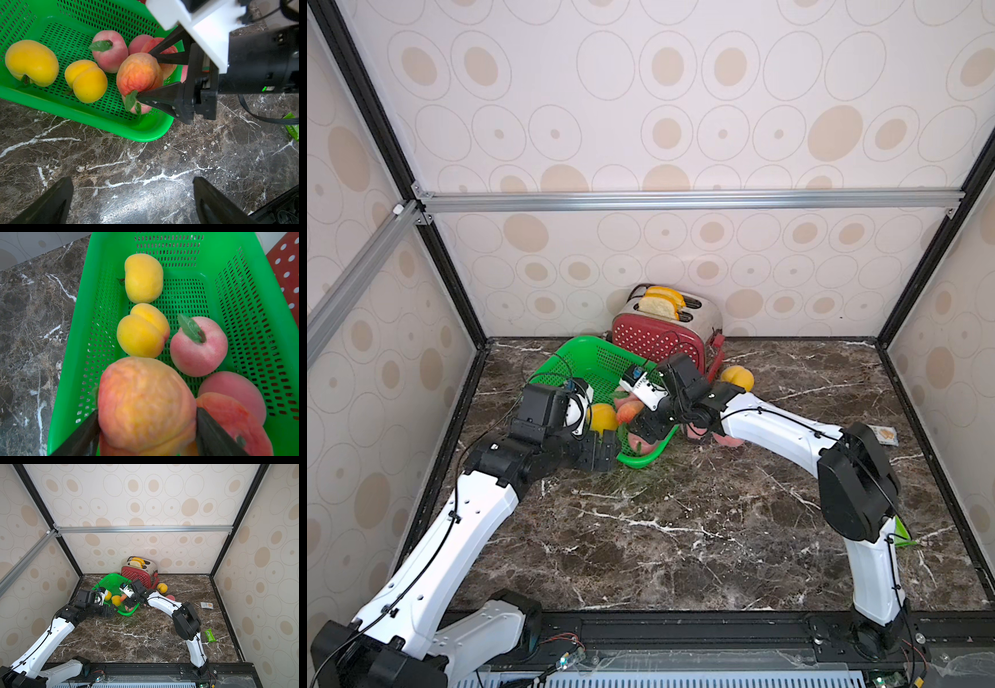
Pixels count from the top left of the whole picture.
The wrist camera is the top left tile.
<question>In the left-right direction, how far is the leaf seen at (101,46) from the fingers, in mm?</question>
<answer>left: 61 millimetres</answer>
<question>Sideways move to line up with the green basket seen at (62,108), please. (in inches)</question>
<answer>left: 4.2 inches</answer>
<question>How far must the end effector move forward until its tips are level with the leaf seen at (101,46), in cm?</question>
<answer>21.5 centimetres</answer>
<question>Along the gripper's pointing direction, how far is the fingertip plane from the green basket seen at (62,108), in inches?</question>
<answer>4.4 inches</answer>
